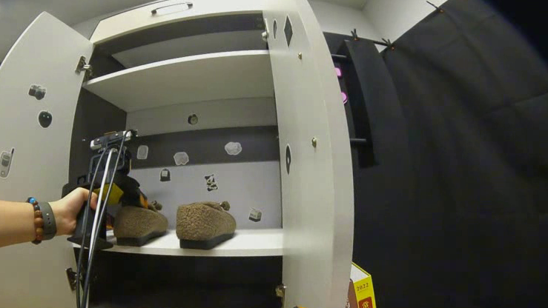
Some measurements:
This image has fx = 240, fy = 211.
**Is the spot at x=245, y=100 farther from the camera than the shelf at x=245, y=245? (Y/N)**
Y

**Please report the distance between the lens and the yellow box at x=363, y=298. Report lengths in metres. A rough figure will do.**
0.37 metres

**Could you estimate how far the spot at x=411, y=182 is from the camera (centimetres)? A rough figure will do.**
82 centimetres

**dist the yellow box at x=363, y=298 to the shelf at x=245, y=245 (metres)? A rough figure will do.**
0.28 metres

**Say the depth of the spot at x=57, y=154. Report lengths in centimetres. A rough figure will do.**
34 centimetres

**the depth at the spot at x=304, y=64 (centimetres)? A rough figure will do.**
21 centimetres

